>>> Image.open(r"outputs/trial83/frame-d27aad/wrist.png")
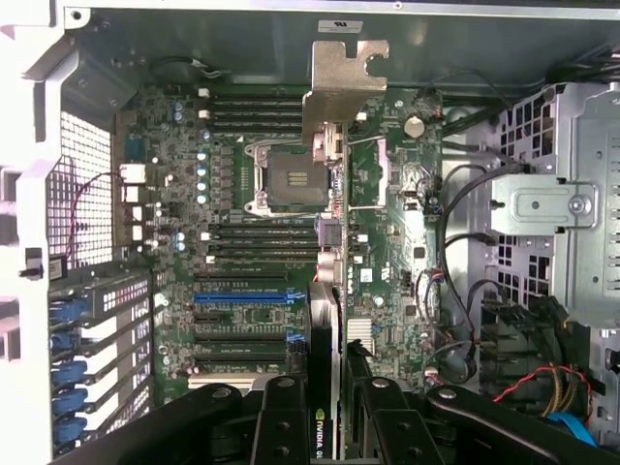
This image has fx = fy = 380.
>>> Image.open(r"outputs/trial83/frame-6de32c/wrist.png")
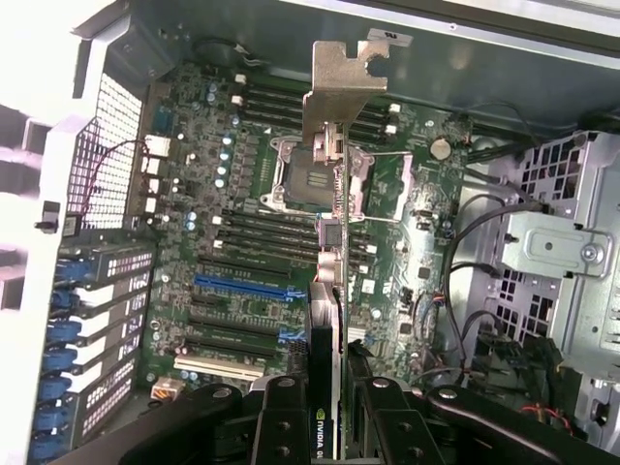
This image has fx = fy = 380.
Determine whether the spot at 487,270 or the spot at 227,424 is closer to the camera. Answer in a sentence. The spot at 227,424 is closer to the camera.
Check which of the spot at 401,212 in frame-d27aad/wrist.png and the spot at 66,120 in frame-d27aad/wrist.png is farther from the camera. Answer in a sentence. The spot at 401,212 in frame-d27aad/wrist.png is the more distant one.
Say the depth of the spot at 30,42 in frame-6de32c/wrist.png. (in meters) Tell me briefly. About 0.381 m.
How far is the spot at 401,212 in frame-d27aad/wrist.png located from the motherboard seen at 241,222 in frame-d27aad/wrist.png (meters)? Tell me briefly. Close to 0.157 m.
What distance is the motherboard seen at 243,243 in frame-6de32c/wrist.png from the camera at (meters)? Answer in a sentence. I'd say 0.371 m.
